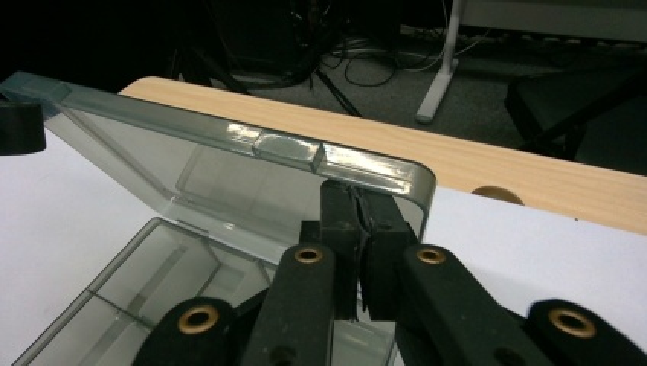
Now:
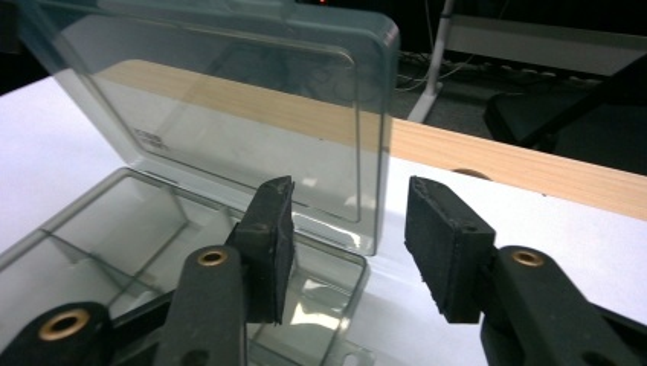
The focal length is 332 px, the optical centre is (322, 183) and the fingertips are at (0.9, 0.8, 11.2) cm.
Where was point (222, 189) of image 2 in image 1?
[253, 241]
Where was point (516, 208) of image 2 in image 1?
[546, 236]
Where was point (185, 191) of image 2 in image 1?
[217, 243]
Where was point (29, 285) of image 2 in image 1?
[80, 352]
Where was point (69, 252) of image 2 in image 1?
[113, 313]
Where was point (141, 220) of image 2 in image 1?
[179, 277]
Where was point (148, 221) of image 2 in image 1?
[186, 277]
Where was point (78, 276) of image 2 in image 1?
[125, 342]
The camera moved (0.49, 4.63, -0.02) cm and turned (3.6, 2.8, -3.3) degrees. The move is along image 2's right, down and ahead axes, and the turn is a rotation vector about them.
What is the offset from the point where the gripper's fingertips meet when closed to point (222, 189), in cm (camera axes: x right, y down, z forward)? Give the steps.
Same point in image 1: (253, 241)
Lens distortion: small
Without the rotation = (253, 241) rotated by (-3.6, -2.8, 3.3) degrees = (231, 259)
Parallax in y = 259 − 189 = 70 px
Pixels from centre = 259 − 183 = 76 px
Depth = (focal length × move down − pixels from centre × move ahead) / parallax = (332 × 4.63 − 76 × (-0.02)) / 70 = (1537.16 − (-1.52)) / 70 = 1538.68 / 70 = 22.0 cm
Right of the camera = (x − centre x) × depth / focal length = (222 − 322) × 22.0 / 332 = -6.6 cm
Down from the camera = (y − centre y) × depth / focal length = (189 − 183) × 22.0 / 332 = 0.4 cm
Offset = (right, down, depth) − fingertips = (-6.6, 0.4, 22.0) − (0.9, 0.8, 11.2) = (-7.5, -0.4, 10.8) cm
Between the fingers? no
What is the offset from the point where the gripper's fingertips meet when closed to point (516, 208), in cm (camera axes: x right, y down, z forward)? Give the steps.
Same point in image 1: (546, 236)
Lens distortion: small
Without the rotation = (546, 236) rotated by (-3.6, -2.8, 3.3) degrees = (522, 268)
Parallax in y = 268 − 208 = 60 px
Pixels from centre = 268 − 183 = 85 px
Depth = (focal length × move down − pixels from centre × move ahead) / parallax = (332 × 4.63 − 85 × (-0.02)) / 60 = (1537.16 − (-1.7)) / 60 = 1538.86 / 60 = 25.6 cm
Right of the camera ≈ 15.1 cm
Down from the camera ≈ 1.9 cm
Offset = (right, down, depth) − fingertips = (15.1, 1.9, 25.6) − (0.9, 0.8, 11.2) = (14.2, 1.1, 14.4) cm
Between the fingers? no
